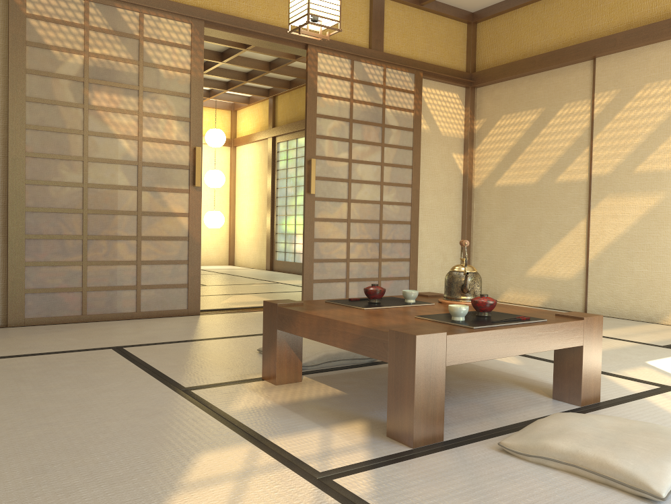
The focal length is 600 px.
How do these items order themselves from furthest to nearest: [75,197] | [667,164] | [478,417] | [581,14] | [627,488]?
1. [581,14]
2. [667,164]
3. [75,197]
4. [478,417]
5. [627,488]

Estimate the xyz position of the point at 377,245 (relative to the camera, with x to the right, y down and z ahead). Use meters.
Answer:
(0.39, -0.06, 5.62)

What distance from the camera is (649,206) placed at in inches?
189

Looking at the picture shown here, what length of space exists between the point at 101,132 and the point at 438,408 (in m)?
3.31

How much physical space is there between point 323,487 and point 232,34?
13.4ft

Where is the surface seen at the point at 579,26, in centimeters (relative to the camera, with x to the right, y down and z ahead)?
(217, -201, 532)

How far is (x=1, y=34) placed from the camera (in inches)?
154

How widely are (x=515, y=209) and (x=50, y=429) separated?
493 centimetres

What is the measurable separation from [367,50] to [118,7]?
2.25 meters

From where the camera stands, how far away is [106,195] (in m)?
4.22

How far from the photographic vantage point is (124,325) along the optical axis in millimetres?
4021

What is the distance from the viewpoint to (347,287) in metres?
5.43

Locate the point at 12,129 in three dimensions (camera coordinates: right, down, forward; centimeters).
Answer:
(-209, -79, 386)

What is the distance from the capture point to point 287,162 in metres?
9.65

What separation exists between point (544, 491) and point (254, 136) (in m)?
9.48

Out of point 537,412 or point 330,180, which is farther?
point 330,180

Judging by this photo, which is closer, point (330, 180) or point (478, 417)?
point (478, 417)

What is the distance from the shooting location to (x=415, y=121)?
19.1 ft

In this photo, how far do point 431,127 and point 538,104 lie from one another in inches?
40.9

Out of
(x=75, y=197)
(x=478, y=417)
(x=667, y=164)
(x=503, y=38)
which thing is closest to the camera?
(x=478, y=417)

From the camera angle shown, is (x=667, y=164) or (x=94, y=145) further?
(x=667, y=164)

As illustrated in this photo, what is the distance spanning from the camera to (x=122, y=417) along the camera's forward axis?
2.07 meters

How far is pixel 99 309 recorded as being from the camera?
4.23 metres
